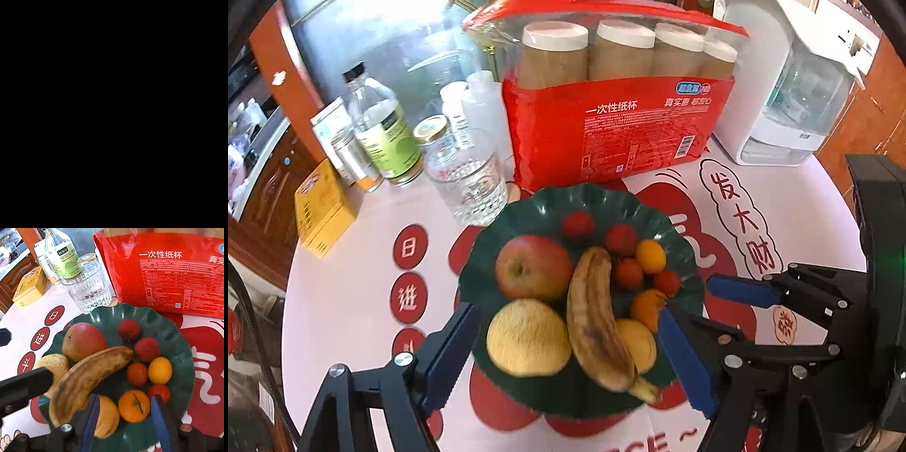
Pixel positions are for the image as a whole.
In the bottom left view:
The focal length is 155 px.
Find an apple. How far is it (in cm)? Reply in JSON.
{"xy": [84, 340], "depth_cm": 19.7}
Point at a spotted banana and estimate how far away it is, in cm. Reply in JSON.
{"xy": [89, 379], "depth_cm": 16.5}
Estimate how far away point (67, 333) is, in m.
0.21
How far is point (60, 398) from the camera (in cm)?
14.1
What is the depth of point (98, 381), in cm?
17.4
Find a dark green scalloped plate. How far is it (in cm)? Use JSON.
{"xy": [182, 346], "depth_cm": 20.1}
